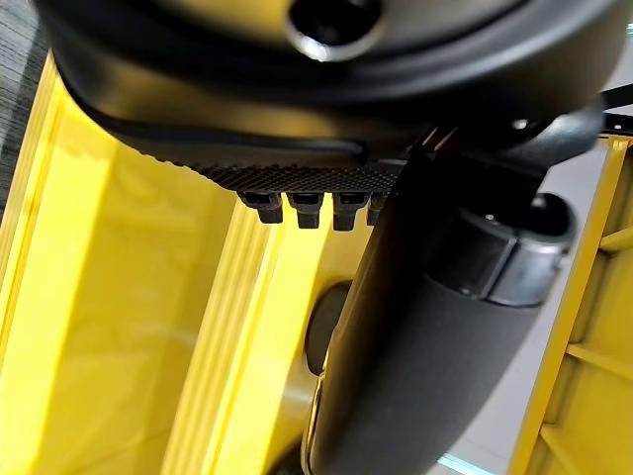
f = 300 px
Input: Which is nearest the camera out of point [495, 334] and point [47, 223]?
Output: point [495, 334]
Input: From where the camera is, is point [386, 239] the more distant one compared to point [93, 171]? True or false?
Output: false
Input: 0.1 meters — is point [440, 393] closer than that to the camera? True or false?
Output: true
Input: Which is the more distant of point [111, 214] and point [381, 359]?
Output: point [111, 214]
